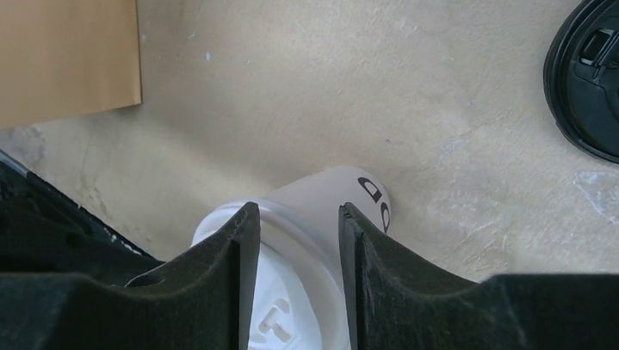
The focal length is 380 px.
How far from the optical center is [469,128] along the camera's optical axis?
0.705 ft

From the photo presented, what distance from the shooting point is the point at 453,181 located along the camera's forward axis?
22.8 cm

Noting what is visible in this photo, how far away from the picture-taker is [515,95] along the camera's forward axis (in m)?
0.199

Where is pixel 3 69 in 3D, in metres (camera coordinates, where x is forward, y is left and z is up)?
(0.233, 0.197, 0.068)

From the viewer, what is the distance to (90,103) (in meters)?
0.293

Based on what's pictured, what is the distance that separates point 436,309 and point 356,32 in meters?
0.208

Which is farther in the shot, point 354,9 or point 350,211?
point 354,9

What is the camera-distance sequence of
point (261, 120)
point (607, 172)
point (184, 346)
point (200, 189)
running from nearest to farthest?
point (184, 346) < point (607, 172) < point (261, 120) < point (200, 189)

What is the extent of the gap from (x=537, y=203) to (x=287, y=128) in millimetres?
165

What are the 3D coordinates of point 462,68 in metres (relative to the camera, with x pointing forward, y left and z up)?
(0.207, -0.085, 0.059)

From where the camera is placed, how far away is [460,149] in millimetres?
221

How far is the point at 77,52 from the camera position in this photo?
0.892ft

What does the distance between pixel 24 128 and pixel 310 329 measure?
0.481 meters

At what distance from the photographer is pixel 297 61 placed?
0.827ft

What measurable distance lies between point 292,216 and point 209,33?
18.5 centimetres

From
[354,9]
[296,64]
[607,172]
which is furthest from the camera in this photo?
[296,64]

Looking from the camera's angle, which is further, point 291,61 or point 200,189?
point 200,189

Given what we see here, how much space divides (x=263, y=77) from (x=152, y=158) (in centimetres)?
15.5

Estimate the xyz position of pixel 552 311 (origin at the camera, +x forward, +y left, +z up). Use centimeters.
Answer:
(3.3, -2.1, -1.2)

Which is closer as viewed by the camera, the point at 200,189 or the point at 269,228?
the point at 269,228

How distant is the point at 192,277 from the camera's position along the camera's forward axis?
0.247 feet

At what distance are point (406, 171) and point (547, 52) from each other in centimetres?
9.8

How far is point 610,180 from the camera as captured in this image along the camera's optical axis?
0.627 feet
